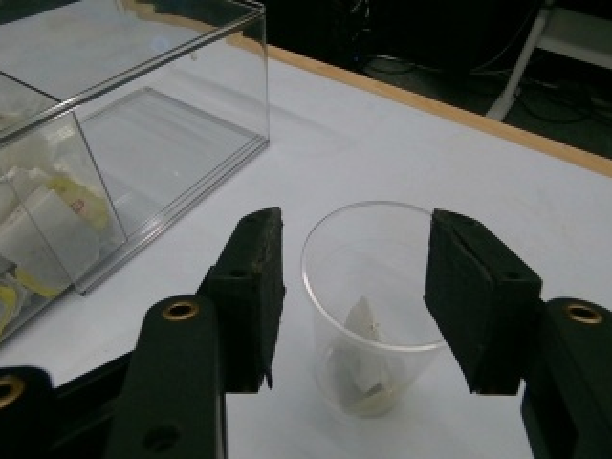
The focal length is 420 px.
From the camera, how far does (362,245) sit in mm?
180

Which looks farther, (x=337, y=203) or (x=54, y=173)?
(x=337, y=203)

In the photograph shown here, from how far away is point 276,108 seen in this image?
394mm

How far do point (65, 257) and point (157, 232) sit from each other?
0.215 ft

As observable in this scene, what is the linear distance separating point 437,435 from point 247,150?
0.770 feet

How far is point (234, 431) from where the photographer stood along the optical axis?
201mm

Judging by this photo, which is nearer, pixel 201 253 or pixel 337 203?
pixel 201 253

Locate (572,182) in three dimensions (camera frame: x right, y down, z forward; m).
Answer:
(0.224, -0.039, 0.339)

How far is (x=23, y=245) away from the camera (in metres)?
0.21

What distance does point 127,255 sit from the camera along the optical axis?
0.27 m

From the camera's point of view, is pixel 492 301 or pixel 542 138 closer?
pixel 492 301

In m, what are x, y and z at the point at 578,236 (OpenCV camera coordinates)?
(0.202, 0.005, 0.298)

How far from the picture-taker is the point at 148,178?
0.25 metres

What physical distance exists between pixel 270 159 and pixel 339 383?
0.21 metres

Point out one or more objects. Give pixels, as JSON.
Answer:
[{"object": "clear cup", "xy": [375, 287]}, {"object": "tea bag", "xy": [358, 331]}]

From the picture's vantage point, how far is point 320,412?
209 mm

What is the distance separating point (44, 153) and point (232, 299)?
0.534 ft

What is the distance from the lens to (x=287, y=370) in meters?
0.22
